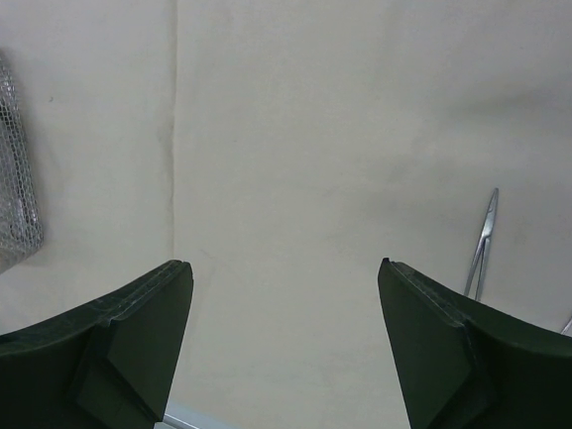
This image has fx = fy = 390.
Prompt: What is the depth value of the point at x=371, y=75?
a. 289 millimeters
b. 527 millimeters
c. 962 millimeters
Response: a. 289 millimeters

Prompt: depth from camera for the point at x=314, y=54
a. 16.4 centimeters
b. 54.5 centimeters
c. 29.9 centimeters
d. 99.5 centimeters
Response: c. 29.9 centimeters

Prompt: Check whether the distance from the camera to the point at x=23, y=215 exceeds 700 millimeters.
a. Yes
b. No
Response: b. No

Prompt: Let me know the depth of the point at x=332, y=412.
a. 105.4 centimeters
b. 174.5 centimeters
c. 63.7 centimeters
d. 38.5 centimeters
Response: d. 38.5 centimeters

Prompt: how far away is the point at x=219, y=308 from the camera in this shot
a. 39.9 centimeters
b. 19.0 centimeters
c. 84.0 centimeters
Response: a. 39.9 centimeters

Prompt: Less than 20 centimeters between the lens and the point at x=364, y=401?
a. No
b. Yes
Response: a. No

